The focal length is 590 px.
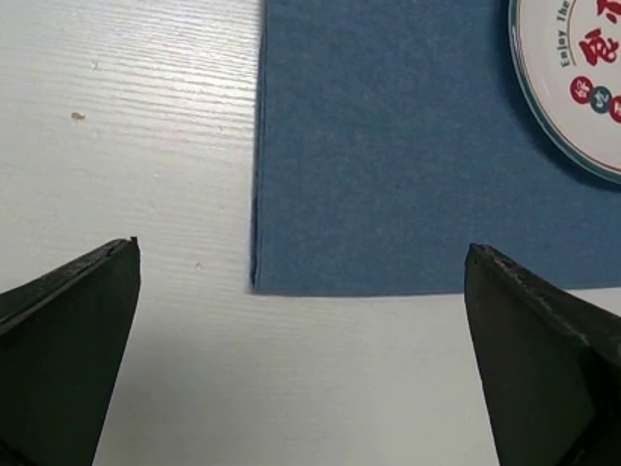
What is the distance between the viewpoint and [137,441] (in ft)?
1.10

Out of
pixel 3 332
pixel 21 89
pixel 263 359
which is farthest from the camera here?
pixel 263 359

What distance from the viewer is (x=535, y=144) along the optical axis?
37.6 centimetres

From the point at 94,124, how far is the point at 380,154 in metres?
0.16

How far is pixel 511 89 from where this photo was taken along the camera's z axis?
370 millimetres

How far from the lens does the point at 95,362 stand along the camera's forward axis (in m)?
0.13

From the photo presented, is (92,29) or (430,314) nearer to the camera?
(92,29)

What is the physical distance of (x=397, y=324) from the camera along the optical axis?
365 mm

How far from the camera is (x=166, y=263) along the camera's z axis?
331 mm

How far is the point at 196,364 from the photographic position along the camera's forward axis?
13.33 inches

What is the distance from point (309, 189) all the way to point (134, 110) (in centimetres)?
10.7

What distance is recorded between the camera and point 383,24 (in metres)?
0.35

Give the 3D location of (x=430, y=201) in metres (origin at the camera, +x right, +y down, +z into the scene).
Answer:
(0.074, -0.020, 0.362)

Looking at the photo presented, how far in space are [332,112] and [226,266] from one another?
108mm

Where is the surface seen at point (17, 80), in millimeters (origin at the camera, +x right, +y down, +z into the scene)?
(-155, -81, 308)

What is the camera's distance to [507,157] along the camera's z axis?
373mm

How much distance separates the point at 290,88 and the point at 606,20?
22.3 centimetres

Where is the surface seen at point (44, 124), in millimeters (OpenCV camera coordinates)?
(-142, -58, 313)

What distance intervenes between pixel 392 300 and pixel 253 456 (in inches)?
4.74

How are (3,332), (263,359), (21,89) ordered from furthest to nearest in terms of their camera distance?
1. (263,359)
2. (21,89)
3. (3,332)

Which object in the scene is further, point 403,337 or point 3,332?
point 403,337

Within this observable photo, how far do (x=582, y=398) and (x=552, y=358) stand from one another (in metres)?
0.01

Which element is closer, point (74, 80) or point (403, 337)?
point (74, 80)
